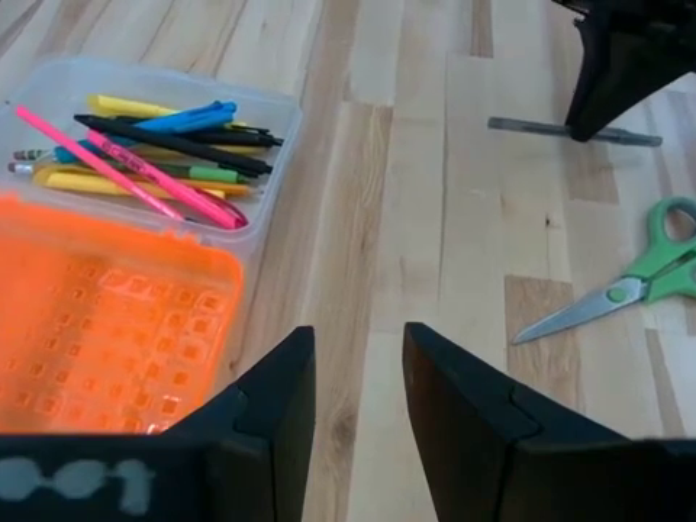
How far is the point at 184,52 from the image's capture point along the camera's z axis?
0.419m

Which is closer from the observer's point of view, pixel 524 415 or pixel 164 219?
pixel 524 415

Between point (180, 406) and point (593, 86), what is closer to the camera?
point (180, 406)

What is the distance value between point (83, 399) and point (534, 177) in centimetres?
34.8

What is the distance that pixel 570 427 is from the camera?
6.2 centimetres

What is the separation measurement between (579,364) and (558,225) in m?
0.105

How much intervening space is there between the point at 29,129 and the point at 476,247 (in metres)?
0.353

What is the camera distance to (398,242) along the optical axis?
0.333 meters

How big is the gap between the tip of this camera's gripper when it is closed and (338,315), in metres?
0.193

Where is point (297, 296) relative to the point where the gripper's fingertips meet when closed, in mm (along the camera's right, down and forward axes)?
(-37, 3, 197)

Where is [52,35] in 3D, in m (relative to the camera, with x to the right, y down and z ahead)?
(-0.275, -0.210, 0.420)

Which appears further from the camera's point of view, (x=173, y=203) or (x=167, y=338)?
(x=173, y=203)

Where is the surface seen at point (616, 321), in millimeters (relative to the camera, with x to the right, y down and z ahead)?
(175, 39, 314)

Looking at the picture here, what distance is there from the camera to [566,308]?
12.40 inches

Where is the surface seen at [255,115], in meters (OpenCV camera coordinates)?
(-0.076, -0.119, 0.381)

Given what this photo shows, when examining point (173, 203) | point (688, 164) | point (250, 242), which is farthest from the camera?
point (688, 164)

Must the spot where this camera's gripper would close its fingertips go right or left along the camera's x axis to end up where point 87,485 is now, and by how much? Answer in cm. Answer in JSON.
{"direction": "left", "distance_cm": 2.4}

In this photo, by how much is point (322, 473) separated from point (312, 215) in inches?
6.76

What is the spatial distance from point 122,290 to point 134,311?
0.017 m

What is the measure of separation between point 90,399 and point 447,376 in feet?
0.829

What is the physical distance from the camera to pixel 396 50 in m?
0.438

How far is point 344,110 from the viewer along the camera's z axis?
1.295ft

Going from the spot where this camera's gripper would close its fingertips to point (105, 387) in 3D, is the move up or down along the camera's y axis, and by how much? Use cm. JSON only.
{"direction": "down", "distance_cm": 5.4}

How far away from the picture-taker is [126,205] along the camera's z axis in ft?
1.079

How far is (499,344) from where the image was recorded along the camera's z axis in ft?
0.986

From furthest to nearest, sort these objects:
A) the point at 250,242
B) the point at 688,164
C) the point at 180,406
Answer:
the point at 688,164
the point at 250,242
the point at 180,406

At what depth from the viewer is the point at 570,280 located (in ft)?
1.075
